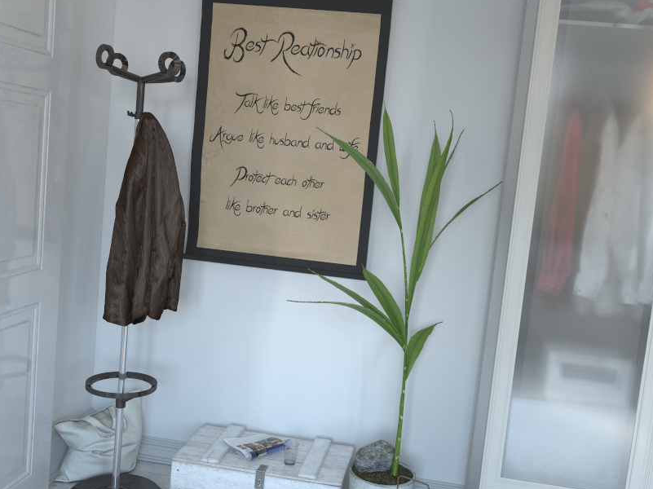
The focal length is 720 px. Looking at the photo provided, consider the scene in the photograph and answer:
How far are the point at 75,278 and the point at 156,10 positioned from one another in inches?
44.8

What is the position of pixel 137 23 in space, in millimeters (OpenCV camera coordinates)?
(-776, -909, 2987)

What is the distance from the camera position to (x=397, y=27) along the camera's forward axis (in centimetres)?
281

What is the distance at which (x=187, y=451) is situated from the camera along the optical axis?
9.05 ft

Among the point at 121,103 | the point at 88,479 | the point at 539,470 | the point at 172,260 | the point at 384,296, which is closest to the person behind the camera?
the point at 384,296

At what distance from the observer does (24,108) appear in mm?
2303

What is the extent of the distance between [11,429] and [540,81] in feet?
6.63

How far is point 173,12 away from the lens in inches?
116

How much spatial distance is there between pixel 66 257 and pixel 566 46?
3595 mm

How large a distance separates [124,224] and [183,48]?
88 centimetres

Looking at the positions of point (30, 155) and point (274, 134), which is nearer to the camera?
point (30, 155)

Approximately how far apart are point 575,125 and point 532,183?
2.74 metres

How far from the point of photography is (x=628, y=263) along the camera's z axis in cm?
408

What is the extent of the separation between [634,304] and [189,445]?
262 cm

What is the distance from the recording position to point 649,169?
424 cm

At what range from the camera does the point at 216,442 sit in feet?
9.27

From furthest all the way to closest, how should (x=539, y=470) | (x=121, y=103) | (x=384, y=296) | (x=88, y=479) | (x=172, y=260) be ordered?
(x=539, y=470), (x=121, y=103), (x=88, y=479), (x=172, y=260), (x=384, y=296)

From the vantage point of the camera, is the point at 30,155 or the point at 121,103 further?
the point at 121,103

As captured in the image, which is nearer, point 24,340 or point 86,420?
point 24,340

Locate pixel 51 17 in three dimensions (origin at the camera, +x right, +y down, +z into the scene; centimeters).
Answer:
(-90, -75, 240)

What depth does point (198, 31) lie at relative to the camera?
2947 mm

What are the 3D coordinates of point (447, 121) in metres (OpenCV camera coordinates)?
(0.47, -0.48, 2.82)

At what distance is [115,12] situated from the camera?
3.00m
